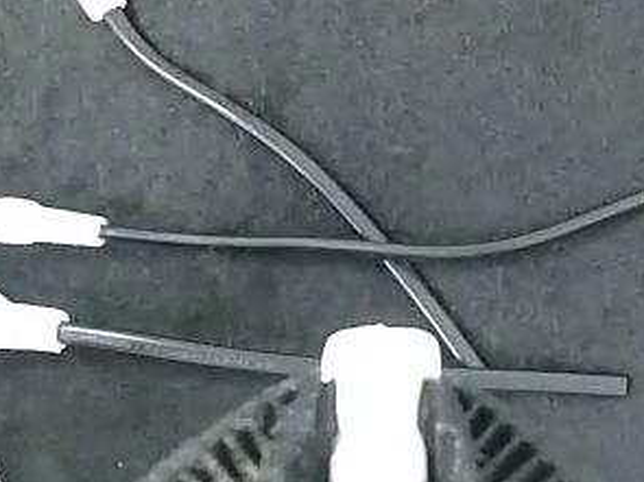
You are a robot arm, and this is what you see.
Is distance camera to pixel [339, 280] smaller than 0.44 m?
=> Yes
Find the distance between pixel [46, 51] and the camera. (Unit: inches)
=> About 9.7 in
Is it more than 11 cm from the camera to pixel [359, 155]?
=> Yes
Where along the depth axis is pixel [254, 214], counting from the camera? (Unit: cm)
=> About 23.5 cm
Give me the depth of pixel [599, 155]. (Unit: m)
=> About 0.219 m
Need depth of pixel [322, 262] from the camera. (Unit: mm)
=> About 233 mm
